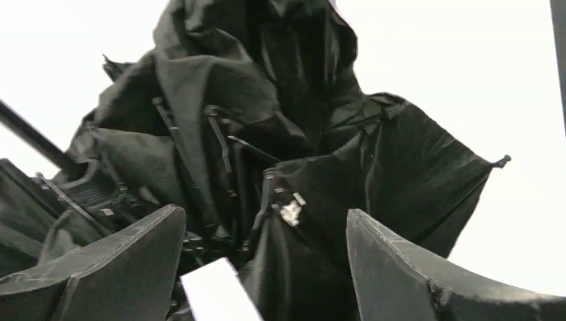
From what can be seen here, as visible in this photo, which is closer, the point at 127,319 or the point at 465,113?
the point at 127,319

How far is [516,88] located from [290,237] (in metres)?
0.342

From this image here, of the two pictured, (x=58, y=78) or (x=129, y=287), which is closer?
(x=129, y=287)

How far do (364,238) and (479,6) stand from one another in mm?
499

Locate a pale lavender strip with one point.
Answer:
[225,319]

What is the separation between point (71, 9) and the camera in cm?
62.3

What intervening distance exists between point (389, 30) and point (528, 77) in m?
0.197

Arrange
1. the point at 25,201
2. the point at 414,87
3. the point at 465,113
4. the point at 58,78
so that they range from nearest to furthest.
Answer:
the point at 25,201 < the point at 465,113 < the point at 414,87 < the point at 58,78

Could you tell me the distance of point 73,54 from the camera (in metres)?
0.629

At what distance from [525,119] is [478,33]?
14.3 centimetres

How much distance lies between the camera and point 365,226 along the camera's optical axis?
117mm

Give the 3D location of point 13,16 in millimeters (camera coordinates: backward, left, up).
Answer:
(-541, 414, 221)

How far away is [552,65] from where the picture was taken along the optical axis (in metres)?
0.404

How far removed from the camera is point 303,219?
0.230 meters

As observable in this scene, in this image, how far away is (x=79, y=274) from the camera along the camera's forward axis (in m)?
0.074

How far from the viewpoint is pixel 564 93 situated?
1.264 feet

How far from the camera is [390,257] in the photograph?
0.298 ft

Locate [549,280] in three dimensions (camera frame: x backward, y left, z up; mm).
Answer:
(-306, -231, -103)
